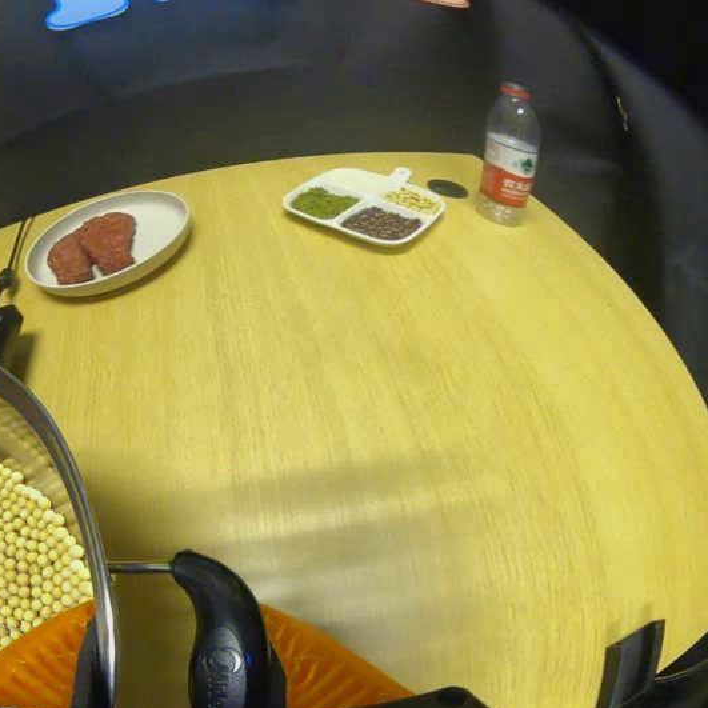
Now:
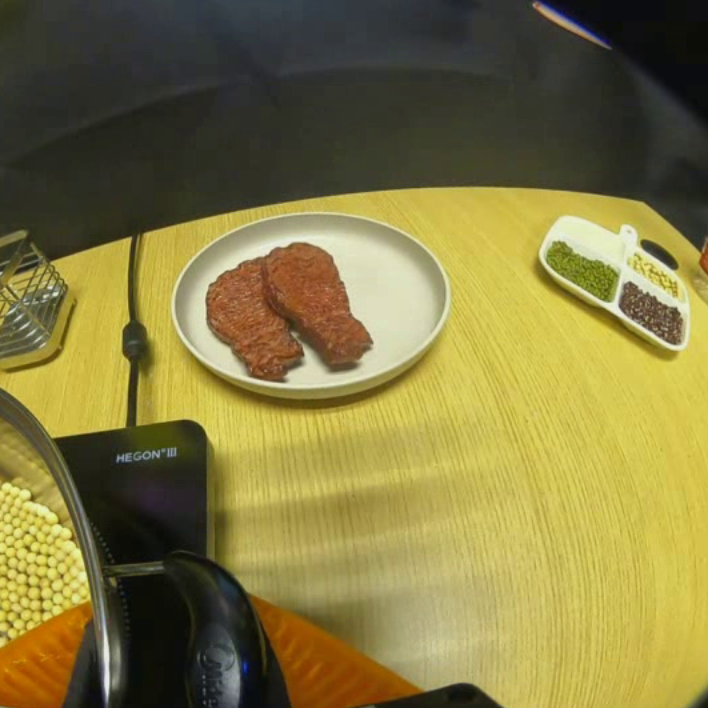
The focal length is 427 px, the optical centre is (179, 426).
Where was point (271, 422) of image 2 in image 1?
[67, 313]
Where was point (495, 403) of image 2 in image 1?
[204, 288]
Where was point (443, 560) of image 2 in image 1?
[143, 371]
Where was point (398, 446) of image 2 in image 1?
[132, 316]
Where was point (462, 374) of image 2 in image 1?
[188, 275]
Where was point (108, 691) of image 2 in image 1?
on the gripper
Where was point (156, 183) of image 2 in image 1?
[41, 181]
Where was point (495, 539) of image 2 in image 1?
[180, 358]
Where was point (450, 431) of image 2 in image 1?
[167, 305]
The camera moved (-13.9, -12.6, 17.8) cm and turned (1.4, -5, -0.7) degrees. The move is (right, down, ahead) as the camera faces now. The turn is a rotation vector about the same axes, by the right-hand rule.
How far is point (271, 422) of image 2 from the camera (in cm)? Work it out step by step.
Same point in image 1: (67, 313)
Lens distortion: too large to triangulate
Depth by eye ≈ 27.1 cm
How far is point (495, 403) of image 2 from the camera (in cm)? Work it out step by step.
Same point in image 1: (204, 288)
Lens distortion: too large to triangulate
Depth by eye ≈ 21.8 cm
